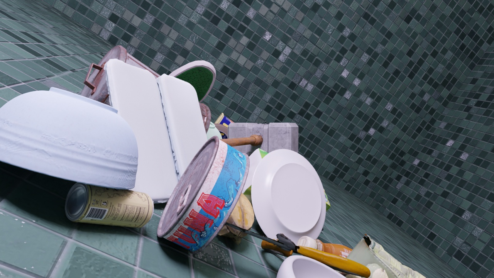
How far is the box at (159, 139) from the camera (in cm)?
52.4
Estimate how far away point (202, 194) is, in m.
0.389
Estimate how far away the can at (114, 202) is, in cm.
35.9
